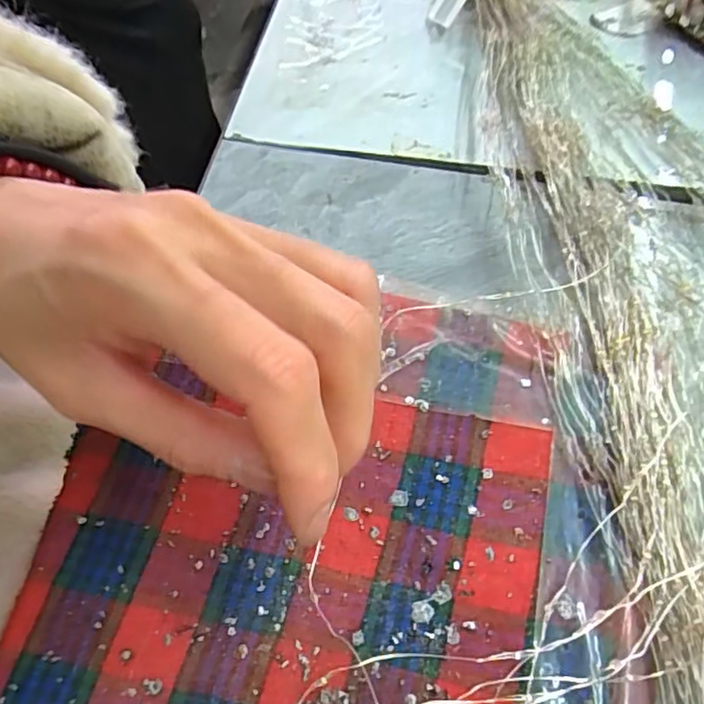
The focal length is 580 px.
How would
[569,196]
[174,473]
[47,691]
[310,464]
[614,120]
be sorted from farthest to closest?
[614,120], [569,196], [174,473], [47,691], [310,464]

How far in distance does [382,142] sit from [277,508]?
7.00 inches

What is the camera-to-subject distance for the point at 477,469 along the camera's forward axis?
19.7 centimetres

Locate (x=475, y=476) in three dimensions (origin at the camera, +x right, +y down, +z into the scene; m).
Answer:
(0.043, 0.044, 0.196)

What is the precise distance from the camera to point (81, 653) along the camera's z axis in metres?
0.169

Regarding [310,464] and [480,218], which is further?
[480,218]

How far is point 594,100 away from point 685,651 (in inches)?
9.15

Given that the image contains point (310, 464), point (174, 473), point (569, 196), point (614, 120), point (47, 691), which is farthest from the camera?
point (614, 120)

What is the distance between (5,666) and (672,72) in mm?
360

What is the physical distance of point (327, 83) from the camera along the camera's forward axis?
0.310 meters

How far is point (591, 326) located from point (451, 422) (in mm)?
63

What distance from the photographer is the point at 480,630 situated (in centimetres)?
16.8

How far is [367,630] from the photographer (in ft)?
0.553

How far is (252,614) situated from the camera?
0.569ft

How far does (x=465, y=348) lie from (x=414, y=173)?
0.096 metres

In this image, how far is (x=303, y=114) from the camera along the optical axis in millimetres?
300

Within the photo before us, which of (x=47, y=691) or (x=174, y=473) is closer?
(x=47, y=691)

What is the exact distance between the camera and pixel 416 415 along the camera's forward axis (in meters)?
0.210

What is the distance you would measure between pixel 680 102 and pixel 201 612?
0.963 feet

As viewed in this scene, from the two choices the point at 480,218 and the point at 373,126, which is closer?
the point at 480,218

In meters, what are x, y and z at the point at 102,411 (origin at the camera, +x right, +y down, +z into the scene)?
(-0.060, 0.016, 0.140)

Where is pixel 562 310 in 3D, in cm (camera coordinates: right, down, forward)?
(7.9, -1.3, 22.2)

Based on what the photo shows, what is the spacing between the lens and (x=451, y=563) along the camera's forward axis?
0.589 feet
